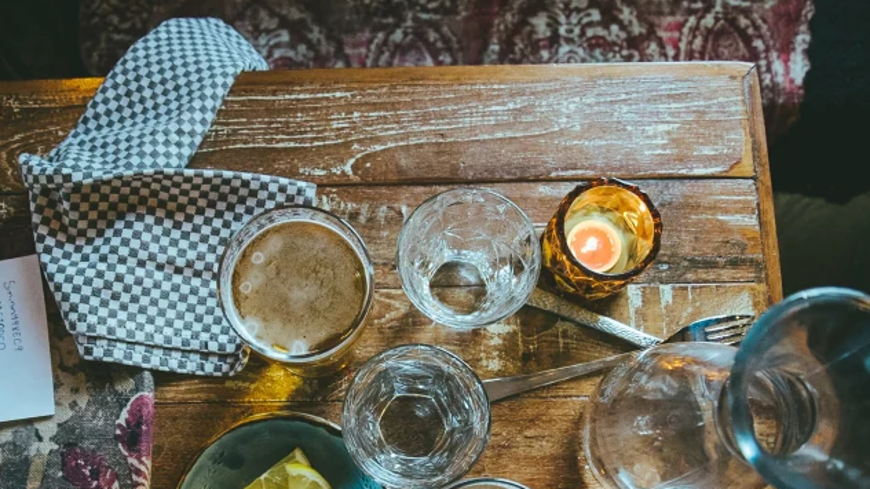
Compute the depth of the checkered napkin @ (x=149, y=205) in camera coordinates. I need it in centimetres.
About 69.6 cm
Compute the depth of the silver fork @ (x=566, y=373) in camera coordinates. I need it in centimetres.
About 67.4 cm
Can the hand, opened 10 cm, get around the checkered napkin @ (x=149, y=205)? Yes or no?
No
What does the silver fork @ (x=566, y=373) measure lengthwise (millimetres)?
About 191 mm
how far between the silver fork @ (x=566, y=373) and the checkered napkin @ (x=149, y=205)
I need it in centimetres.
About 32.1 cm
